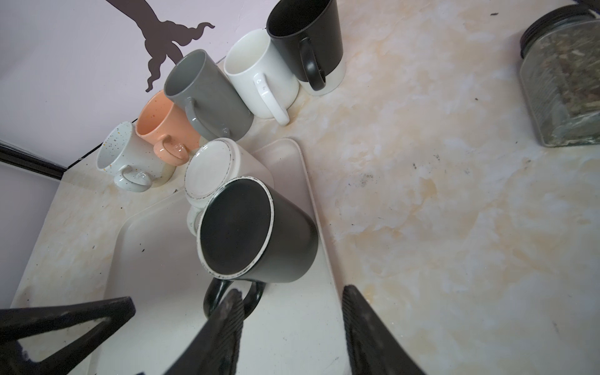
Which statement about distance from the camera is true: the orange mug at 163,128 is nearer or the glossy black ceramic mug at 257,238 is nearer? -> the glossy black ceramic mug is nearer
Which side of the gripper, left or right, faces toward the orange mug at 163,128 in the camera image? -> left
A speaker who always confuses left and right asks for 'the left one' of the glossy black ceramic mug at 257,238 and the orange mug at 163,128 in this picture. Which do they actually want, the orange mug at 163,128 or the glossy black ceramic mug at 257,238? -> the glossy black ceramic mug
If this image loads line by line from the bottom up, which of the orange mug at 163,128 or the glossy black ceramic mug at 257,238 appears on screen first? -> the glossy black ceramic mug
